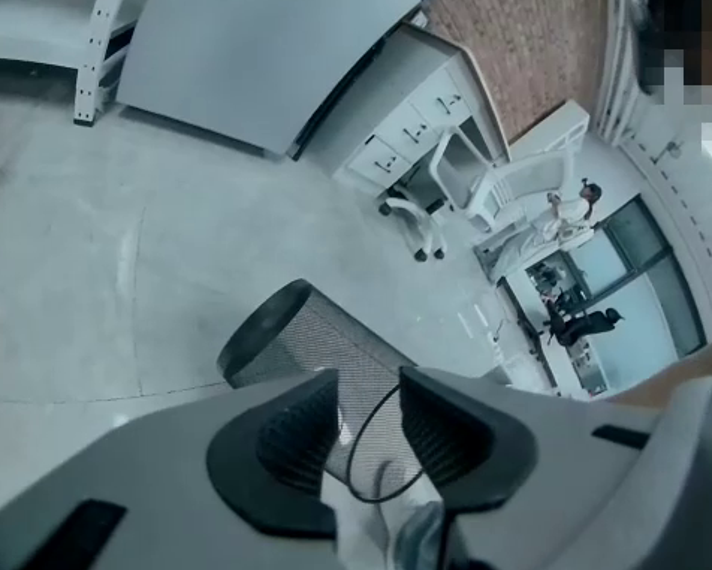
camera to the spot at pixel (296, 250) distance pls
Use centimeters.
59.1
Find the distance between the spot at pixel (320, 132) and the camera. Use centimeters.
99.9
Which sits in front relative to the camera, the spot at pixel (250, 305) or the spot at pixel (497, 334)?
spot at pixel (250, 305)
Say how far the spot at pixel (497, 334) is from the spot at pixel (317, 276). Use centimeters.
152.4
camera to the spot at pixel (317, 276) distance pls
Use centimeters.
59.9
